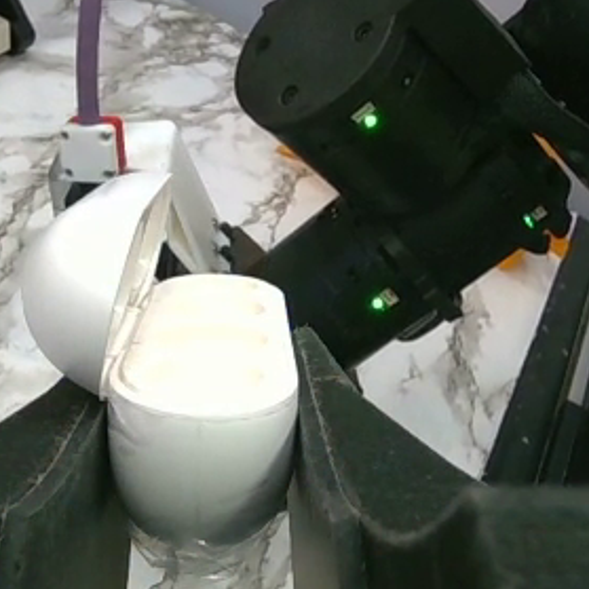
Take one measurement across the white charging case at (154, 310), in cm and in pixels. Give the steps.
Actual span ≈ 4.8 cm
Opposite edges: (91, 194), (268, 518)
Span in the image = √((268 − 91)² + (518 − 194)²) = 369 px
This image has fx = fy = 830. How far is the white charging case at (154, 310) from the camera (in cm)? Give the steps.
Distance = focal length × actual span ÷ span in the image = 830 × 4.8 ÷ 369 = 10.8 cm
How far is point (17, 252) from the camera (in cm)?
48.6
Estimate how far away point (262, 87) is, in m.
0.25
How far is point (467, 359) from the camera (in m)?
0.54
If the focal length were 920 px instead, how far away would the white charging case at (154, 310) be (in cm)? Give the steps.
Distance = focal length × actual span ÷ span in the image = 920 × 4.8 ÷ 369 = 12.0 cm
